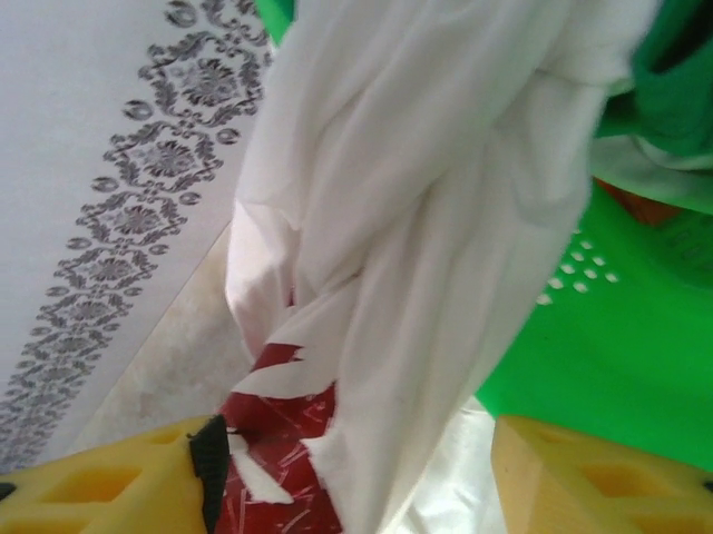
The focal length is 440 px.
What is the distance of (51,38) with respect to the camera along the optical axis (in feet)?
0.633

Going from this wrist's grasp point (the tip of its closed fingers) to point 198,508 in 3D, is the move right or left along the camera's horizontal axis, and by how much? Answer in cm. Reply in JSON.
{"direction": "left", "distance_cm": 3.0}

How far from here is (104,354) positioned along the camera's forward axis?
17.49 inches

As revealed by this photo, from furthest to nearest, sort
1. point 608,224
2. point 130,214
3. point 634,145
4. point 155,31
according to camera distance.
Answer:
point 130,214, point 155,31, point 608,224, point 634,145

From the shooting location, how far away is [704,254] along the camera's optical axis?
15.2 centimetres

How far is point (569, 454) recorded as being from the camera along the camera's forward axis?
0.072m

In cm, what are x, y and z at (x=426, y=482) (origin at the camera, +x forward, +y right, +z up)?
(22.8, 3.6, -11.0)

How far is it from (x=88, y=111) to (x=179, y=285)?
7.74 inches

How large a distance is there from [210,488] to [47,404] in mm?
518

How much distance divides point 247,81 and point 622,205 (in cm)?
20.5

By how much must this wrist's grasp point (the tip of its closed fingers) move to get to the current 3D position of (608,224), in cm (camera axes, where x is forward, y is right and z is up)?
(7.3, 9.6, 5.4)

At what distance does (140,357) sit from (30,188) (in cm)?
25.5

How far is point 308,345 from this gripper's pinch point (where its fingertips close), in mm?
26

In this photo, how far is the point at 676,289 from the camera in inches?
6.06

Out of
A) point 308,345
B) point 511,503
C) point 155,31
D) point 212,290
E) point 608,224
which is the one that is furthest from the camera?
point 212,290

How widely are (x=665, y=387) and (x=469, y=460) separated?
0.093m

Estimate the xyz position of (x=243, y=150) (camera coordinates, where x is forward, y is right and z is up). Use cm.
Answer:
(29.6, -7.7, 8.2)

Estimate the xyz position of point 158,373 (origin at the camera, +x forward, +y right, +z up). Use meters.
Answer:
(0.433, -0.197, -0.101)

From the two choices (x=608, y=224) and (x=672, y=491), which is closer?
(x=672, y=491)

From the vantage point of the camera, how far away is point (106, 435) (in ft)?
1.724

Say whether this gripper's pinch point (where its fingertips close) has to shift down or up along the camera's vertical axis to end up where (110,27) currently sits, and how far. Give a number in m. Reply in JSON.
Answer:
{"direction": "up", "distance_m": 0.148}

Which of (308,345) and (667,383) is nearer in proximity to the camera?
(308,345)

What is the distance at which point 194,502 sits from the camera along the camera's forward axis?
0.077m

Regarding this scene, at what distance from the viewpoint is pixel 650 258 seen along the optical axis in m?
0.159

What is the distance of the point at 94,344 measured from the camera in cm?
42.0

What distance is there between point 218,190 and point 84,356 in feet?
0.821

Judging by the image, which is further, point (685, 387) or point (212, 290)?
point (212, 290)
